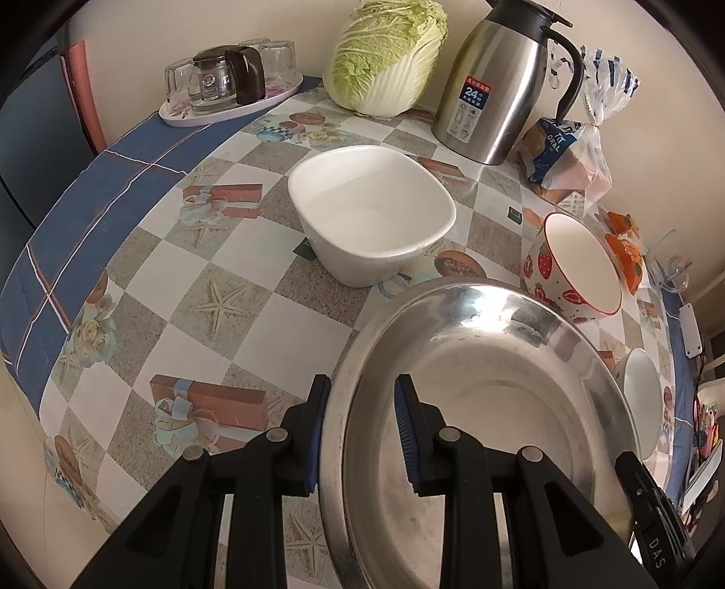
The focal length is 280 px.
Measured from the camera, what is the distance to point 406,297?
14.4 centimetres

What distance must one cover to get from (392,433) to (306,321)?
0.101 meters

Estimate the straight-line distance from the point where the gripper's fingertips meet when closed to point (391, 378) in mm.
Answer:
21

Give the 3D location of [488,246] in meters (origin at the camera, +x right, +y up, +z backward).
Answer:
(0.128, 0.066, -0.255)

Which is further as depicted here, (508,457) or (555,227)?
(555,227)

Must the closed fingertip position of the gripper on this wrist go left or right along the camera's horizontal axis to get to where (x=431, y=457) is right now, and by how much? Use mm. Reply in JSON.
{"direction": "right", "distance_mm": 21}

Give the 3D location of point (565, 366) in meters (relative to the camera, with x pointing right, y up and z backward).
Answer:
(0.157, -0.042, -0.169)

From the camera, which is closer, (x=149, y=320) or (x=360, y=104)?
(x=149, y=320)

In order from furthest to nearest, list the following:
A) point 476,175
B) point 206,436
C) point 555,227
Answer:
point 476,175 → point 555,227 → point 206,436

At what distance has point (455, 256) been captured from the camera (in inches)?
9.51

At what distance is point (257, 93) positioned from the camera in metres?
0.296

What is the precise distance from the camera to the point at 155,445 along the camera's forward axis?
13.8cm

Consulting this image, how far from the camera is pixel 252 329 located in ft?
0.614

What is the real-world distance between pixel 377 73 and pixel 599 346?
0.420m

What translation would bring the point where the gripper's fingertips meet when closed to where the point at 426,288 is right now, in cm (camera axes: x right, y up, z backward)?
(3.6, 4.8, -2.1)

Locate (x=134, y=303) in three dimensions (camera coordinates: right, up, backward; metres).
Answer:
(-0.193, 0.007, -0.178)

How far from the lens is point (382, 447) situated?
0.128 meters

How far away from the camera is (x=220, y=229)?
0.220 meters

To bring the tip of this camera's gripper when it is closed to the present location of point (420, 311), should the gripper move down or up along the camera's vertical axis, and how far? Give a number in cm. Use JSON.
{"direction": "up", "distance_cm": 3.5}

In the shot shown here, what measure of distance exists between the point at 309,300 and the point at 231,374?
3.07 inches

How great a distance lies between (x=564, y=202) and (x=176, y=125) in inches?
24.10

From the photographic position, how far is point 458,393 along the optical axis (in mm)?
153

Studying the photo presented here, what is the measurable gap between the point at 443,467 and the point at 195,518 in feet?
0.227

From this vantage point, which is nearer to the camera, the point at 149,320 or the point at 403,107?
the point at 149,320

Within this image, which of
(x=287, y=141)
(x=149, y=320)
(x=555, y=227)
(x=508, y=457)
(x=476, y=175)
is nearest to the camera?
(x=508, y=457)

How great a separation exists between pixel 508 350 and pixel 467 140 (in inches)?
11.77

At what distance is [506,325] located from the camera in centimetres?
17.5
